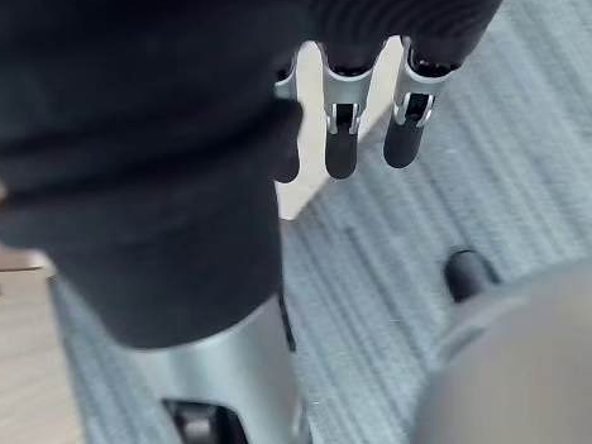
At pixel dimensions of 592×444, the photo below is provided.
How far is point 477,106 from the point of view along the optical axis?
0.569 metres

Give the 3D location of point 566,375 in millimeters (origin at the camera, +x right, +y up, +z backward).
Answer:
(102, -58, -140)

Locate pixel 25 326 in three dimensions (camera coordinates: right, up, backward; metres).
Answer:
(-0.436, -0.170, -0.608)

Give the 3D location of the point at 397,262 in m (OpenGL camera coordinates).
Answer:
(0.153, -0.062, -0.576)

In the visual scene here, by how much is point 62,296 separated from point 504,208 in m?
0.755

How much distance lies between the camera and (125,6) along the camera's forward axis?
1.41 inches

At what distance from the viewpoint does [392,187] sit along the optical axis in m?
0.591

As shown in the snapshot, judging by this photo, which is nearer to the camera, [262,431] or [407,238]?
[262,431]

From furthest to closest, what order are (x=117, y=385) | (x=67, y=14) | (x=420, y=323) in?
(x=117, y=385) > (x=420, y=323) > (x=67, y=14)

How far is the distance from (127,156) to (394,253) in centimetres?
56.7

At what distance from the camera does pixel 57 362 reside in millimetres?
633

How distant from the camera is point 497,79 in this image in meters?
0.565

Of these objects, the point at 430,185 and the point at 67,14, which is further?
the point at 430,185

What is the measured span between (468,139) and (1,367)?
2.483 ft

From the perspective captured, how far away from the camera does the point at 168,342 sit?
0.051 metres

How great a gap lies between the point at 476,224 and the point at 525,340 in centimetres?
42.2

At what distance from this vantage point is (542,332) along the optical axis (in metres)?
0.162

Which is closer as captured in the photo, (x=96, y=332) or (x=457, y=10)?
(x=457, y=10)

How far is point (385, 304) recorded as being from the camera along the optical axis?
0.575 metres

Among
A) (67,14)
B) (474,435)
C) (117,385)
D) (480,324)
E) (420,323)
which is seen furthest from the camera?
(117,385)

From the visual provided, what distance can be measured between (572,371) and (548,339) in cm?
1.9

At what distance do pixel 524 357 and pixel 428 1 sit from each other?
15.6 centimetres

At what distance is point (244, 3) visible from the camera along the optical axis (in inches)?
1.58
